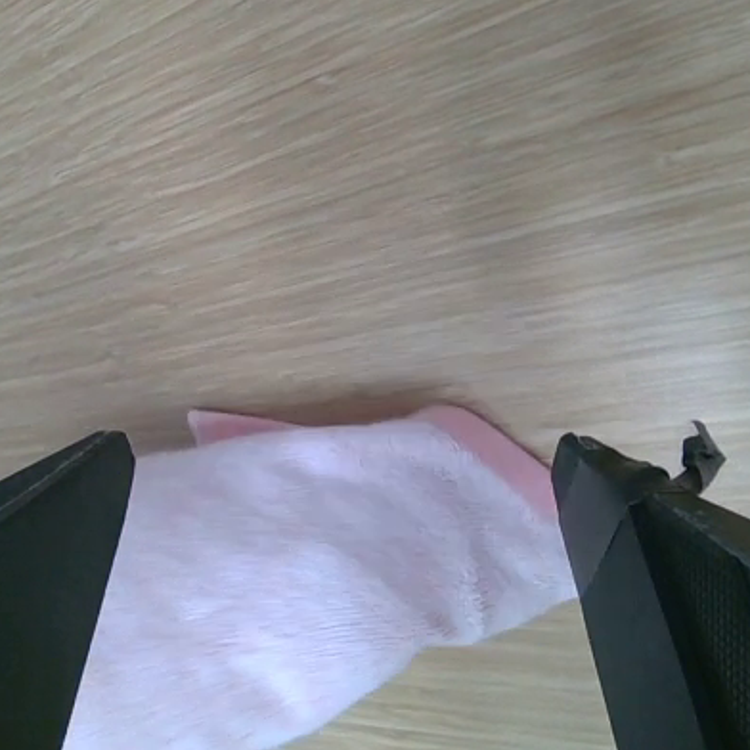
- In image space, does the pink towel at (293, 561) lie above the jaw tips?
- No
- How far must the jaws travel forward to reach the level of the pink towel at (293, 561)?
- Roughly 51 mm
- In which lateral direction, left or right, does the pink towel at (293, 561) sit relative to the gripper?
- Left
